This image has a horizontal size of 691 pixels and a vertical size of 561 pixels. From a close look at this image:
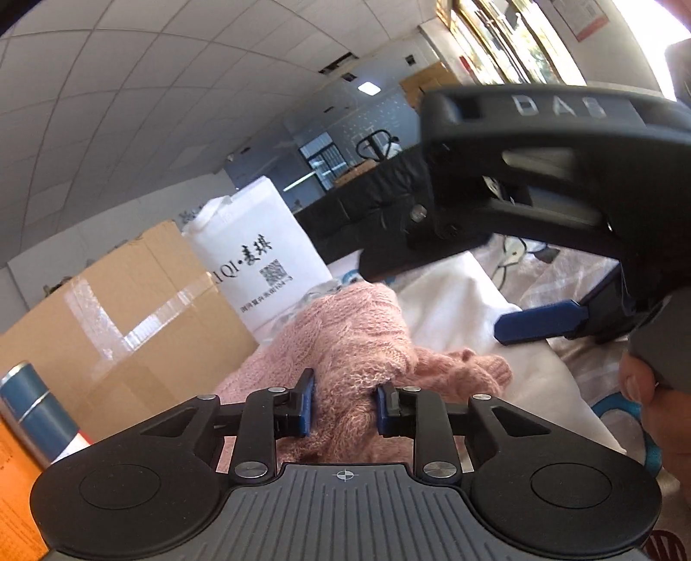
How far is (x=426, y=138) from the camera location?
0.228 feet

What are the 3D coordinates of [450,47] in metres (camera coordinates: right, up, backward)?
(1.468, 3.562, -3.382)

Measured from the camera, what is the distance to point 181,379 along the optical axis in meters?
0.426

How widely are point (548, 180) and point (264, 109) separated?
5.089m

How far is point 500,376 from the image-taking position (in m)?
0.146

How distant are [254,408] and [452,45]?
16.746ft

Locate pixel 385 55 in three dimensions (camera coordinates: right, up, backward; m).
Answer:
(0.638, 4.005, -4.213)

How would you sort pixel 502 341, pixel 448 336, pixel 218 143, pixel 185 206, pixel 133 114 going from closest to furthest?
pixel 502 341 → pixel 448 336 → pixel 133 114 → pixel 218 143 → pixel 185 206

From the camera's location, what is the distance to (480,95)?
64 millimetres

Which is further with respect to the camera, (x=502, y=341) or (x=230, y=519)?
(x=502, y=341)

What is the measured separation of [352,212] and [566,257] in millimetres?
1555

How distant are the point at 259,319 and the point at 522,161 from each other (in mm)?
645

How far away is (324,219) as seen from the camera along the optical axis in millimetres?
1797

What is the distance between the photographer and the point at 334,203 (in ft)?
5.651

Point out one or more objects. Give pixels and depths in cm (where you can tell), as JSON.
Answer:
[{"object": "white printed bag", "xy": [255, 263], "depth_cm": 62.4}, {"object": "white garment", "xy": [449, 297], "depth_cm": 23.3}, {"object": "pink knit sweater", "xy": [358, 337]}, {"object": "blue steel flask", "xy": [32, 408]}, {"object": "taped cardboard box", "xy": [112, 319], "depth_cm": 36.8}]

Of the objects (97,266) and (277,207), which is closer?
(97,266)

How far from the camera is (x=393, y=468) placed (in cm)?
6.3

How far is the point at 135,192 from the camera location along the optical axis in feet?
12.368
